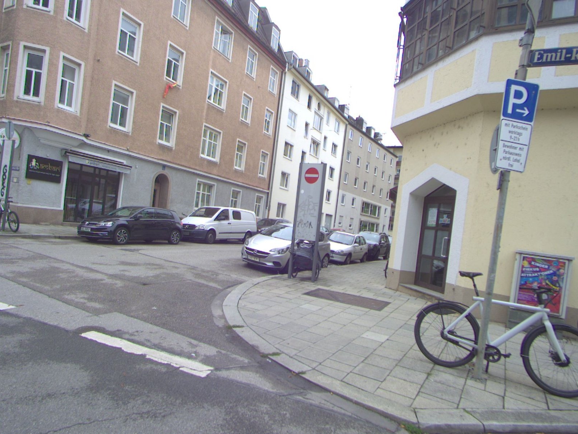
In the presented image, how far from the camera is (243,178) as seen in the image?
27.0m

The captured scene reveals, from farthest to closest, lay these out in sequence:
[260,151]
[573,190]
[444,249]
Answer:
[260,151] > [444,249] > [573,190]

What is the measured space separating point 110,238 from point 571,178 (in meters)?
12.3

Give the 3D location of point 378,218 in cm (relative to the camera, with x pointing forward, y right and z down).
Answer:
(5852, 1437, 32)

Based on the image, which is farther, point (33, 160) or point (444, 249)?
point (33, 160)

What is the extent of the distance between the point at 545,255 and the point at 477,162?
6.58 ft

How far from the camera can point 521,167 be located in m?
4.08

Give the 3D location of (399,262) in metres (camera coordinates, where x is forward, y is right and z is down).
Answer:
(9.10, 2.77, 1.11)

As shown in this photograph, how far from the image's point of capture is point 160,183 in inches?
815

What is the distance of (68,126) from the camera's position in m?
14.6

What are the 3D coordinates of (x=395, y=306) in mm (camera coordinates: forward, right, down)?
(7151, 2108, 1709)

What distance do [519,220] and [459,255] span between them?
1.20 m

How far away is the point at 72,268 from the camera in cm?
731

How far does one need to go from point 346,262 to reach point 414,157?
739cm

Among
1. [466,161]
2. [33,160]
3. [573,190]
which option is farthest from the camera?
[33,160]

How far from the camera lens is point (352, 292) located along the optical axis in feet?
26.8

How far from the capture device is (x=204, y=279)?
8.17 m

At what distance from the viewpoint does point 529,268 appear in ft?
20.8

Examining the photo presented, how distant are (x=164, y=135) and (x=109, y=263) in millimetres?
13159

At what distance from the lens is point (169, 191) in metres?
20.5

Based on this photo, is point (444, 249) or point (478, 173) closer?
point (478, 173)

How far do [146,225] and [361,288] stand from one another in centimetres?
854

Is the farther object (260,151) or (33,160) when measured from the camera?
(260,151)
